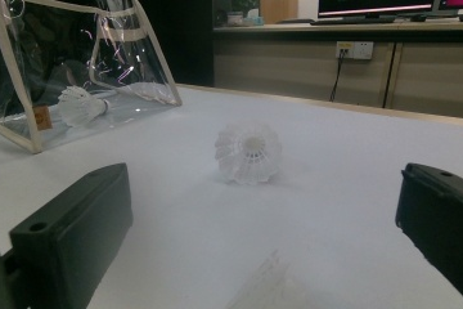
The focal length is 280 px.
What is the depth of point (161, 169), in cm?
30.5
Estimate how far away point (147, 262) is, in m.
0.19
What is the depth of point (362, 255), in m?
0.18
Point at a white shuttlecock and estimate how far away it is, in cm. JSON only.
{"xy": [248, 152], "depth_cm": 26.6}
